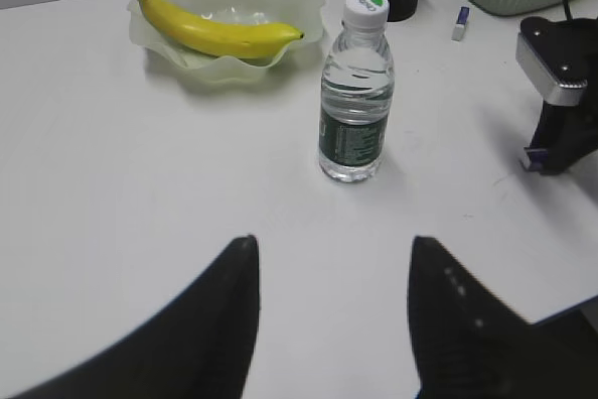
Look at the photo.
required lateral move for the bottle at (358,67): Right.
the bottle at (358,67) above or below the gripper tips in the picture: Above.
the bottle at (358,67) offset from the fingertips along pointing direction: 25.9 centimeters.
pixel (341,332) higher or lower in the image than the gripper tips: Lower.
